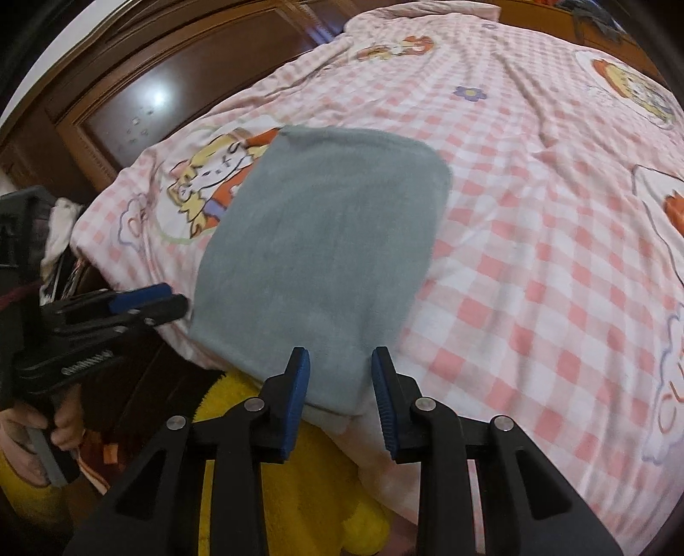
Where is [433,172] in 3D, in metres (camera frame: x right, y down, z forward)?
(0.058, -0.074, 0.151)

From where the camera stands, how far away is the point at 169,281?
0.27m

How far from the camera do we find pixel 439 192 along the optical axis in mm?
151

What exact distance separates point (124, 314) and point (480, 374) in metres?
0.21

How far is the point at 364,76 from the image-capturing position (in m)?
0.39

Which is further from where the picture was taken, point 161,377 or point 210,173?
point 161,377

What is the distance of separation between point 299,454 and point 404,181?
0.20 metres

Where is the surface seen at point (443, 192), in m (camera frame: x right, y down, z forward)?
(0.064, -0.061, 0.152)

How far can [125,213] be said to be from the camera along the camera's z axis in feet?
0.90

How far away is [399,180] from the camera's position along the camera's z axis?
0.15 metres

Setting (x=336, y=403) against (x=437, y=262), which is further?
(x=437, y=262)

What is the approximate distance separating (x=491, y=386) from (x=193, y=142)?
1.728ft

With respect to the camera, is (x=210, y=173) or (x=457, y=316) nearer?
(x=457, y=316)

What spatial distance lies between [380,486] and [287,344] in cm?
10.9

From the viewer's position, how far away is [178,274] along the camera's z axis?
10.20 inches

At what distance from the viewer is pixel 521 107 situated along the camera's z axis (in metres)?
0.24

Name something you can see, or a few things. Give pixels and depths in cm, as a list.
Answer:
- grey pants [325,240]: 15.3 cm
- pink checked bedspread [535,265]: 13.3 cm

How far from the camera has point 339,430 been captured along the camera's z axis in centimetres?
12.8
